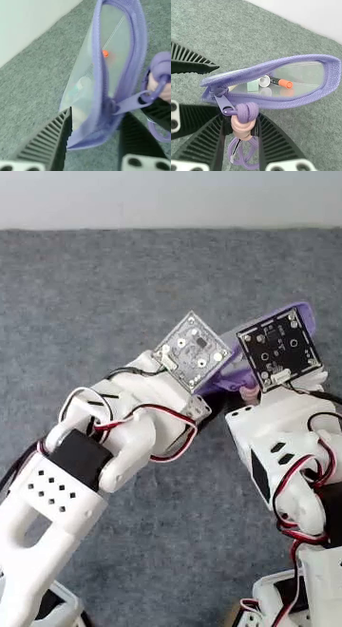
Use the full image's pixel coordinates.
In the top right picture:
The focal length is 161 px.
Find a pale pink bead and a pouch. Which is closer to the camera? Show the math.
Pale pink bead: pixel (242, 129), depth ≈ 11.7 cm
Pouch: pixel (303, 74), depth ≈ 36.7 cm
Comparison: 11.7 < 36.7
Closer: pale pink bead
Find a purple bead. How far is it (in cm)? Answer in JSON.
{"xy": [244, 110], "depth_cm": 11.5}
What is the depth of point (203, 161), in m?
0.080
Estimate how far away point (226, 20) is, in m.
0.393
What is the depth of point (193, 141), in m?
0.091
